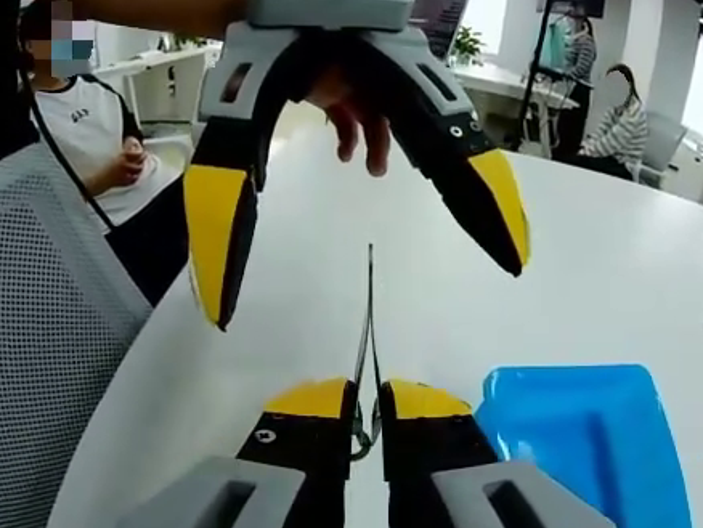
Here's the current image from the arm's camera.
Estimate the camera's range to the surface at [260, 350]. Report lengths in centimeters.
I'd say 22.3 centimeters.
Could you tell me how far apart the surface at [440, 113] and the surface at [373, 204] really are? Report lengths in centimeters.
~26.1 centimeters
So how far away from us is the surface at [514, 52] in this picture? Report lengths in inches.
123.6 inches or so.
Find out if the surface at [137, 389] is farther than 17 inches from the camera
No
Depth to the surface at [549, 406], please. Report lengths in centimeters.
The surface at [549, 406] sits about 17.3 centimeters away.
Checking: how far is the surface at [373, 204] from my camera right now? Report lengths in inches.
Its depth is about 15.2 inches.
